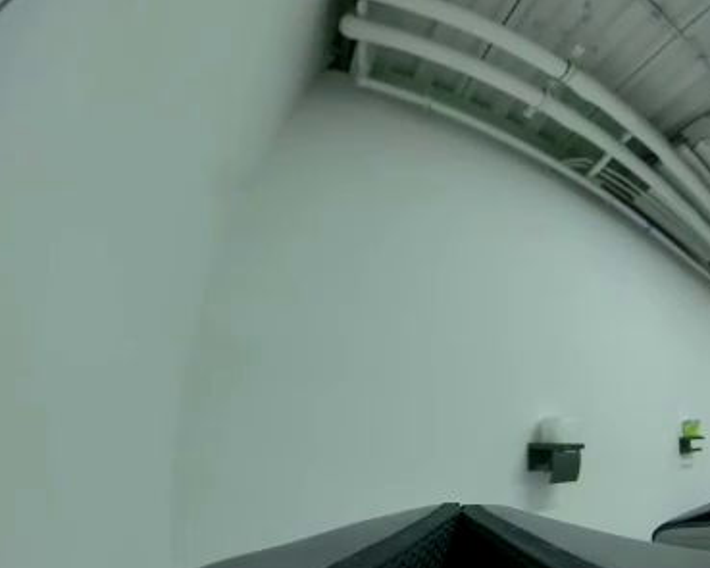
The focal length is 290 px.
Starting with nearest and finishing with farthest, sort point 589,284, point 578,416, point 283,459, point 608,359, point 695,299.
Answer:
point 283,459 < point 578,416 < point 608,359 < point 589,284 < point 695,299

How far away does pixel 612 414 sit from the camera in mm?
803

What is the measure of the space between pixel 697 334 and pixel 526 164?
69.79 inches

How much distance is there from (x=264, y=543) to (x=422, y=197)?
1.204m

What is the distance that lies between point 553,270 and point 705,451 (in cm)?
168.8

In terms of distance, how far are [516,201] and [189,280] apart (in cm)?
126.8

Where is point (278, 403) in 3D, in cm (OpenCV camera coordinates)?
(-21.1, 29.5, 73.2)

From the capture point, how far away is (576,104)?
1203 mm

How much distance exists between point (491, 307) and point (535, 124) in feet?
4.471

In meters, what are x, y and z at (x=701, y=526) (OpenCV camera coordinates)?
(0.170, 0.117, 0.043)

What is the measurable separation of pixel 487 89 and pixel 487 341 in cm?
145.4

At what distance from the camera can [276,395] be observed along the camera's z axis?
0.740 metres

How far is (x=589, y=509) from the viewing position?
619mm

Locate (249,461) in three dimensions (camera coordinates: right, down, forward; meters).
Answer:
(-0.290, 0.416, 0.659)

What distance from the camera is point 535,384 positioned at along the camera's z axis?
833 mm

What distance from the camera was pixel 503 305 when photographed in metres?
0.953

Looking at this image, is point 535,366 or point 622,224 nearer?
point 535,366

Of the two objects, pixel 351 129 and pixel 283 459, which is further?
pixel 351 129

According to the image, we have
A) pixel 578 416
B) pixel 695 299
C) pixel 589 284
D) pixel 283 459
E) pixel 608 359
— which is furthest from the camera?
pixel 695 299

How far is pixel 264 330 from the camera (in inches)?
32.13

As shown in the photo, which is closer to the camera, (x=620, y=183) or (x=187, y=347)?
(x=187, y=347)

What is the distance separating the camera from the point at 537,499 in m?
0.644

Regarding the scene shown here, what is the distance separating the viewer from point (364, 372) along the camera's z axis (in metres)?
0.793
